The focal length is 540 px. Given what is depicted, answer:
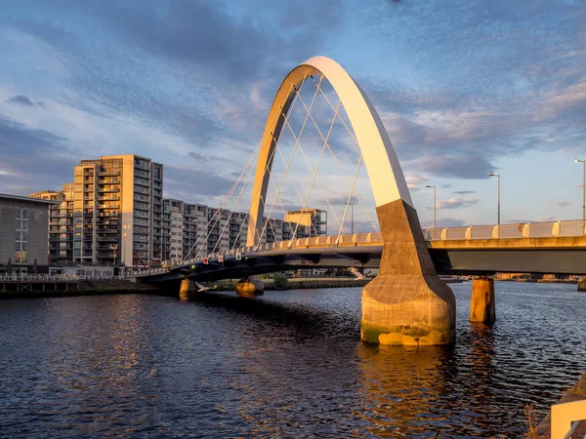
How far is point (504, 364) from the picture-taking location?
32.1 meters

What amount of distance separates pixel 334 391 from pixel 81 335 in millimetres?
26930

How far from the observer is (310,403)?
23438mm

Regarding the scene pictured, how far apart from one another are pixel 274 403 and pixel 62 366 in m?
14.6

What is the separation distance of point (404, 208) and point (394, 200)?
98 centimetres

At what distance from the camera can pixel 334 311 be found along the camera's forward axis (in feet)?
231

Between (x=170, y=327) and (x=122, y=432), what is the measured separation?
105ft

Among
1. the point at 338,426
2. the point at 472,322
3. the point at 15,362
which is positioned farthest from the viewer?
the point at 472,322

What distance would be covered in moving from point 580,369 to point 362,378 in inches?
522

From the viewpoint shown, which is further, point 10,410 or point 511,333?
point 511,333

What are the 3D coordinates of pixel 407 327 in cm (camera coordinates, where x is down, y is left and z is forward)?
(728, -774, 3644)

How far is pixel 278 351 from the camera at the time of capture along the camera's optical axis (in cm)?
3703

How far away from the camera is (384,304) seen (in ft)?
121

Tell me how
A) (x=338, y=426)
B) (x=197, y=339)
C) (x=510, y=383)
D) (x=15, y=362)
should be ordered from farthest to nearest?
(x=197, y=339)
(x=15, y=362)
(x=510, y=383)
(x=338, y=426)

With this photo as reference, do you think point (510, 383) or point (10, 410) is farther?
point (510, 383)

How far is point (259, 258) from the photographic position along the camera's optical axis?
6975 centimetres

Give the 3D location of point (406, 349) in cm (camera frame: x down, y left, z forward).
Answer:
(855, -746, 3544)

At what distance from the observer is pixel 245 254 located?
6950 centimetres

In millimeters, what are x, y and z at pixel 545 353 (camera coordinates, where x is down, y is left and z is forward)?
(9022, -16961, 36312)

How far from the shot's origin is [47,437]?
19062mm

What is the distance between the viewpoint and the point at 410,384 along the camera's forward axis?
26547 millimetres

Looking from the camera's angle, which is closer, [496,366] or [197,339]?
[496,366]

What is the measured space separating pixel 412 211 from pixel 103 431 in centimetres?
2688
